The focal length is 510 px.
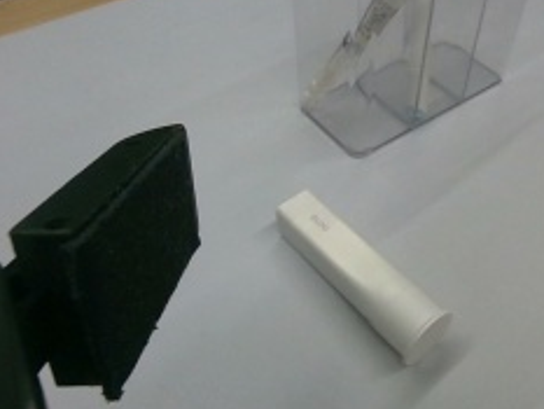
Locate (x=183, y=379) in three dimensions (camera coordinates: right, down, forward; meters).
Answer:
(-0.034, 0.069, 0.212)

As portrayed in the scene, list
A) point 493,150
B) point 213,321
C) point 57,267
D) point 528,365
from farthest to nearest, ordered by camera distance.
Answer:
1. point 493,150
2. point 213,321
3. point 528,365
4. point 57,267

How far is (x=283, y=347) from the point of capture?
215 mm

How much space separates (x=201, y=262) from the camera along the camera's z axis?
247 millimetres

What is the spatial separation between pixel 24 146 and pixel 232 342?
0.586 ft

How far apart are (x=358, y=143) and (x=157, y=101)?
13.3cm

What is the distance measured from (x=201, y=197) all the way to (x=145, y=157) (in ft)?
0.597

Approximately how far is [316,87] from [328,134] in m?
0.029

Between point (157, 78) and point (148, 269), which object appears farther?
point (157, 78)

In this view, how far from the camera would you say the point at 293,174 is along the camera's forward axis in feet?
0.915

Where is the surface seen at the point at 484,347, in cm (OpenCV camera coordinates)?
(8.9, 6.0, 20.3)

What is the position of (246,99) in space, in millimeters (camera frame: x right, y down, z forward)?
(-15, -67, 324)

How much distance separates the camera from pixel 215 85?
1.100ft

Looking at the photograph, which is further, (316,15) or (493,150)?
(493,150)

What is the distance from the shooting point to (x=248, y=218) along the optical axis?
26.2cm

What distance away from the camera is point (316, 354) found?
0.212m

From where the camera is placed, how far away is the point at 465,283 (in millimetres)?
223

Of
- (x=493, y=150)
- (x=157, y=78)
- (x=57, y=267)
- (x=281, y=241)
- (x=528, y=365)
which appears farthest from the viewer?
(x=157, y=78)

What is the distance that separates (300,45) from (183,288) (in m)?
0.138

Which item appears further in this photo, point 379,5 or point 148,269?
point 379,5

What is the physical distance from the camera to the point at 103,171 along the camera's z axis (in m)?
0.090

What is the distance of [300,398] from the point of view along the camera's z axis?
0.660 ft

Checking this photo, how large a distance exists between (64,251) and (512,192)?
23.8cm
